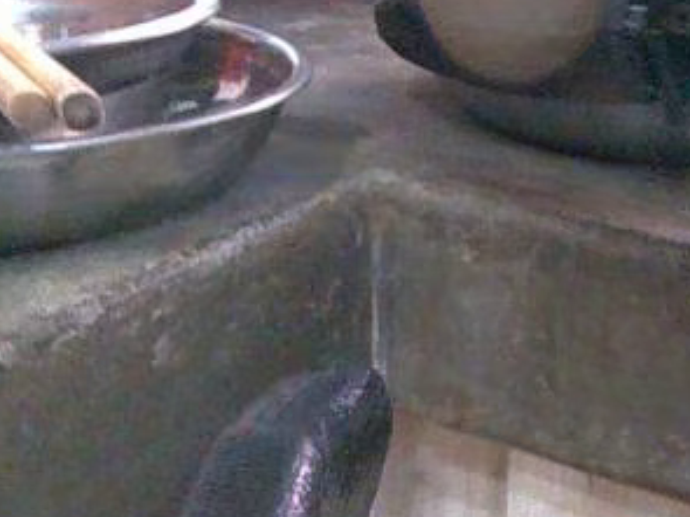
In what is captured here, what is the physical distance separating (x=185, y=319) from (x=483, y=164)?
4.33 inches

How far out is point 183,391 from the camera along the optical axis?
23.2cm

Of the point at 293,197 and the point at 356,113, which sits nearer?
the point at 293,197

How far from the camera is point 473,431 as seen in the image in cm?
30.2

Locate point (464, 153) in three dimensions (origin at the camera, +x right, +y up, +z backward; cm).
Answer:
(3.8, 3.3, -30.2)

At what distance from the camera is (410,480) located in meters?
0.357

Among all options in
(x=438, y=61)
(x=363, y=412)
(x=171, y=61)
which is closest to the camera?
(x=363, y=412)

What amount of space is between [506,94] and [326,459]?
0.235 metres

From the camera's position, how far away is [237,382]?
24.8cm

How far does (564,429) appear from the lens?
0.280 meters

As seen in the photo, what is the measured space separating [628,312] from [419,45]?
0.116 meters

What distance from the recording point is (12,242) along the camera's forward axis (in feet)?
0.713

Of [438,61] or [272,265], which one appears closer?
[272,265]

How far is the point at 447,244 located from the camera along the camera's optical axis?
0.276 m

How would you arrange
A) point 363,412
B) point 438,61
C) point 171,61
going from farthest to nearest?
point 438,61
point 171,61
point 363,412

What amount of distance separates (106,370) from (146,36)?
7.3 centimetres

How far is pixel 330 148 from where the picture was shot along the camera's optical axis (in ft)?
1.009

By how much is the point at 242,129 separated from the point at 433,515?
7.48 inches

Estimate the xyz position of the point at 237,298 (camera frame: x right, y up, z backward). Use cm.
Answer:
(-2.5, -1.0, -24.0)

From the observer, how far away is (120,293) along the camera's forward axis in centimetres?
21.2

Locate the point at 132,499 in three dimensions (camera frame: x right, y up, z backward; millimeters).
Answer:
(-48, -55, -224)

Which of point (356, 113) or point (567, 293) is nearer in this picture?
point (567, 293)

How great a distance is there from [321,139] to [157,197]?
97mm
